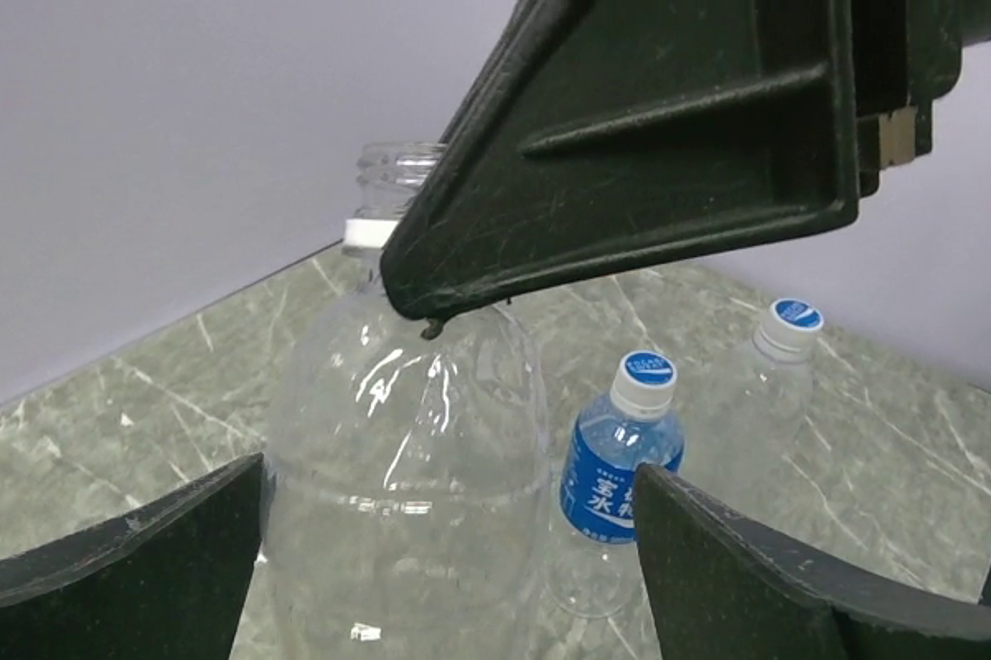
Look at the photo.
Work out how far left or right the cap seen at <647, 378> is from the claw.
1: 91 millimetres right
2: 91 millimetres left
1: 91 millimetres right
What is the lateral distance, with direction, from the gripper tips to the blue label seen at <800, 314>?
1: 186 millimetres left
2: 186 millimetres right
2: 186 millimetres right
How far do I need to slide sideways to line up with the bottle seen at <629, 428>?
1: 85 millimetres left
2: 85 millimetres right
2: 85 millimetres right
What's the range from the camera to the blue label seen at <800, 314>?
1: 584 millimetres
2: 1552 millimetres
3: 952 millimetres
4: 358 millimetres
4: 358 millimetres
